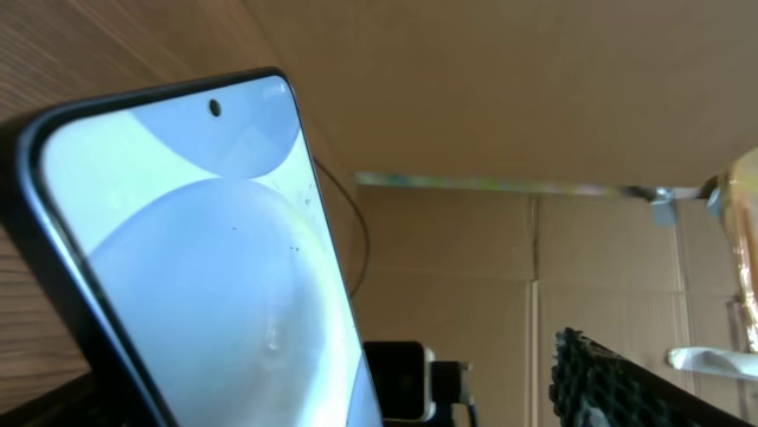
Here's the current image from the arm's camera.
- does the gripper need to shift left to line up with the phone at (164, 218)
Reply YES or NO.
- YES.
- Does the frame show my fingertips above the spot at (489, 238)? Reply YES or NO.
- NO.
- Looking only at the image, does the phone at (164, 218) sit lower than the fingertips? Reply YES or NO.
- NO.
